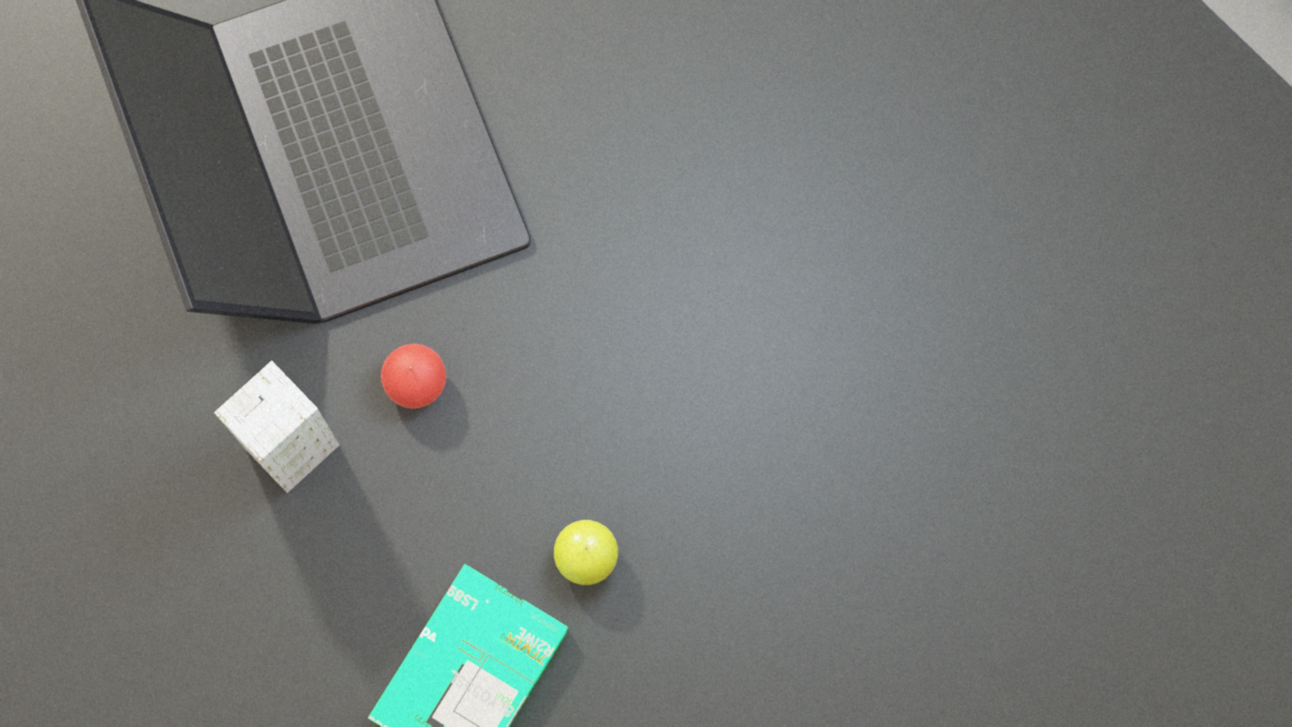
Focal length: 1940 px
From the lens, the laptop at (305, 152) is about 2.08 m away.
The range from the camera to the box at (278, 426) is 1.84 m.
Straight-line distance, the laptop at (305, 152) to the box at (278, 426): 0.37 m.
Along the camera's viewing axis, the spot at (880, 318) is 2.08 m out.
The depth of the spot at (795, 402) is 2.05 m.
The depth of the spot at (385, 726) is 1.93 m.
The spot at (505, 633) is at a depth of 1.96 m.
